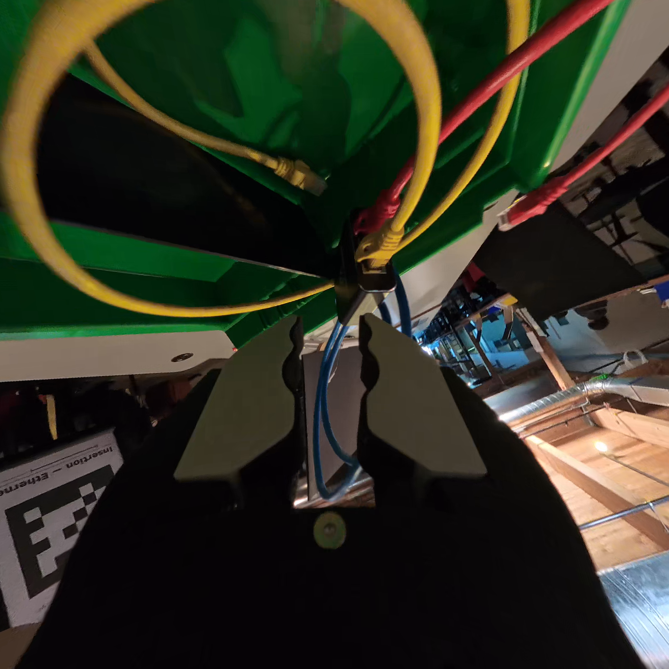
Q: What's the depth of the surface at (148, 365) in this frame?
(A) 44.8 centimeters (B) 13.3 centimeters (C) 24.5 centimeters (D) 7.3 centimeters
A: (A)
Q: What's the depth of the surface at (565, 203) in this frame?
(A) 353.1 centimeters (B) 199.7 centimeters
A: (A)
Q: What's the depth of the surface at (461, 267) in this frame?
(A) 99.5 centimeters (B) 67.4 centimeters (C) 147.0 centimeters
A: (A)
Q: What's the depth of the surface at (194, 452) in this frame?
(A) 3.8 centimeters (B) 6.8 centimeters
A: (B)
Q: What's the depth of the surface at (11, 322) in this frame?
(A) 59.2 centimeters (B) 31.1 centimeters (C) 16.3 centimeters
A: (C)
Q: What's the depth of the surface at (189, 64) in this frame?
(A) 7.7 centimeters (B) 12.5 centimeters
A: (B)
